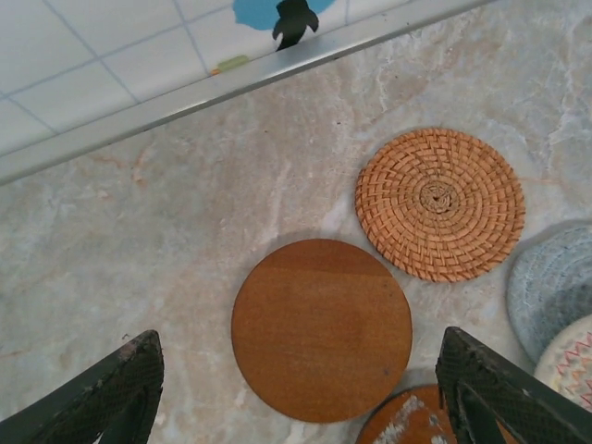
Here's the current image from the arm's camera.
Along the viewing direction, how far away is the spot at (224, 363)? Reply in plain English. The distance from the camera to the spot at (224, 363) is 23.2 cm.
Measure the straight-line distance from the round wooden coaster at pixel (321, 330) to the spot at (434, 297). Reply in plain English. Going straight from the round wooden coaster at pixel (321, 330) to the spot at (434, 297) covers 7.4 cm.
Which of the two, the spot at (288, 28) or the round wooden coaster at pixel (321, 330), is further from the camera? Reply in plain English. Of the spot at (288, 28) and the round wooden coaster at pixel (321, 330), the one sitting further away is the spot at (288, 28).
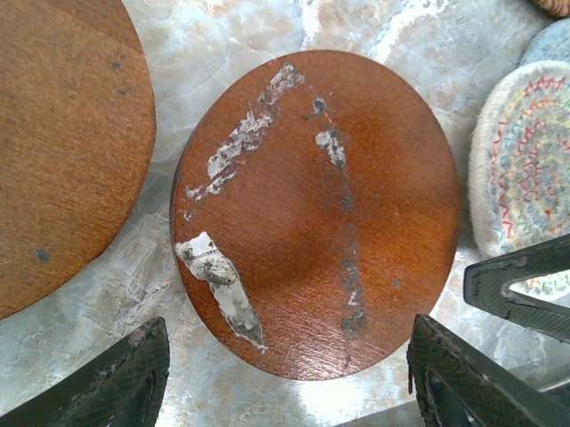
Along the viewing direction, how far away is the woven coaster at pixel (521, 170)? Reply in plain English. The distance from the camera to the woven coaster at pixel (521, 170) is 15.6 cm.
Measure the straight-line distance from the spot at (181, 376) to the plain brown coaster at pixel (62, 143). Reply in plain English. Going straight from the spot at (181, 376) to the plain brown coaster at pixel (62, 143) covers 7.6 cm.
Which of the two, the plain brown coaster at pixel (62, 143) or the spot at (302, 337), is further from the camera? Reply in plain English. Of the plain brown coaster at pixel (62, 143) and the spot at (302, 337), the one sitting further away is the spot at (302, 337).
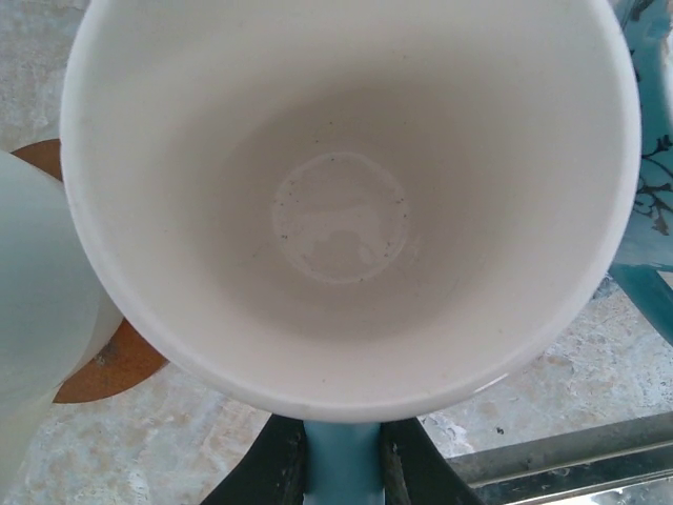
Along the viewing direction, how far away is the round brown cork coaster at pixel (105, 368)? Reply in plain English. The distance from the camera to the round brown cork coaster at pixel (105, 368) is 16.6 cm.
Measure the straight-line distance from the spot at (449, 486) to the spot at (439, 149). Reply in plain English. Going straight from the spot at (449, 486) to the spot at (439, 149) covers 8.2 cm.
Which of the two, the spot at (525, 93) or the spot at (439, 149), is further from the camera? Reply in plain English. Of the spot at (525, 93) and the spot at (439, 149), the one sitting further away is the spot at (439, 149).
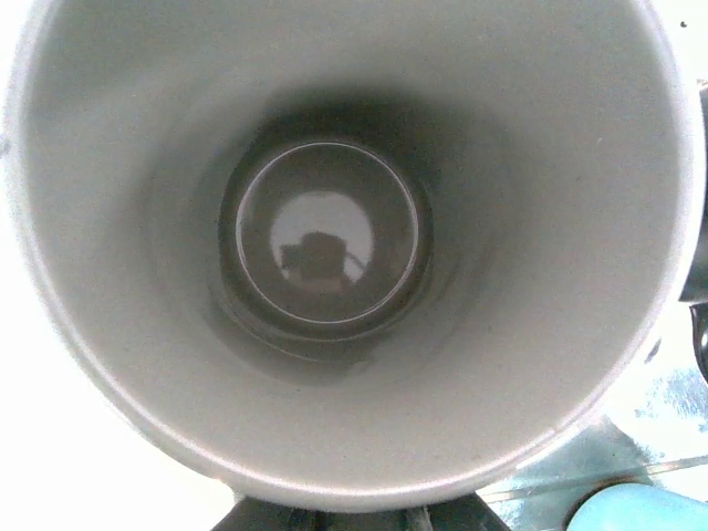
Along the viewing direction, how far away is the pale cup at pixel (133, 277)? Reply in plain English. The distance from the camera to the pale cup at pixel (133, 277) is 7.3 cm.
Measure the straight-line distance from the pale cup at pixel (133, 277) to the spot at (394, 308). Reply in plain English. Going straight from the pale cup at pixel (133, 277) to the spot at (394, 308) covers 9.6 cm.
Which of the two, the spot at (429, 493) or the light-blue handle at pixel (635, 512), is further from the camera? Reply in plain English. Of the spot at (429, 493) and the light-blue handle at pixel (635, 512), the one sitting further away is the light-blue handle at pixel (635, 512).
